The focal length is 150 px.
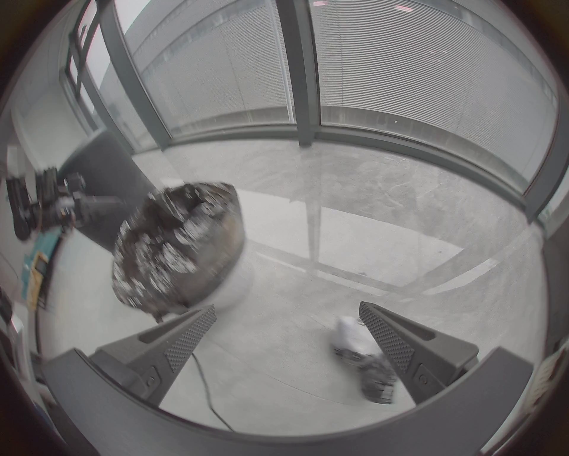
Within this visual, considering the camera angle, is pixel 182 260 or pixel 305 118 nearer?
pixel 182 260

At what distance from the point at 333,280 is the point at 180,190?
0.38 metres

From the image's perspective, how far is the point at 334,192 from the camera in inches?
19.24

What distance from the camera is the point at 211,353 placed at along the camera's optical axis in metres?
0.28

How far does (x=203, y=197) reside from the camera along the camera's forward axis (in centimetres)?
21.6

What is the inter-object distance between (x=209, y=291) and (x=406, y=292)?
409mm

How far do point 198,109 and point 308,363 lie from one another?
4.884ft

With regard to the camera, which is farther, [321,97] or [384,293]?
[321,97]

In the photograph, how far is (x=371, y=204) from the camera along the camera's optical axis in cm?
43.7

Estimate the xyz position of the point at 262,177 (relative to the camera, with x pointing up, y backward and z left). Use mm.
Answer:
(204, -601, 87)

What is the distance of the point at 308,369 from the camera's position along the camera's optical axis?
240 millimetres

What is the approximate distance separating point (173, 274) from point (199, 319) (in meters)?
0.11

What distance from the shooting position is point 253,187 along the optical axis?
57.8 cm

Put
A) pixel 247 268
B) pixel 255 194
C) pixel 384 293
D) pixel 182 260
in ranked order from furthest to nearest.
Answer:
pixel 255 194 > pixel 247 268 > pixel 384 293 > pixel 182 260

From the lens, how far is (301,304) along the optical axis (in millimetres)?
331

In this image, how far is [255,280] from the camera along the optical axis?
38.3cm

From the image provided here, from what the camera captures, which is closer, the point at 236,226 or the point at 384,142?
the point at 236,226

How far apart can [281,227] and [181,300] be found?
0.33 m

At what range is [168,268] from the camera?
149 mm

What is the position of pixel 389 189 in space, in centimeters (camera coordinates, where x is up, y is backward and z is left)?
(13.3, -45.6, -36.5)

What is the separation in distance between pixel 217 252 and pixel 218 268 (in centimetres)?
2.2

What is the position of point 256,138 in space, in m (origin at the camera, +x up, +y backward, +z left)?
(0.546, -0.846, 0.166)

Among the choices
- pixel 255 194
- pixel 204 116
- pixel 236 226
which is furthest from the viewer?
pixel 204 116
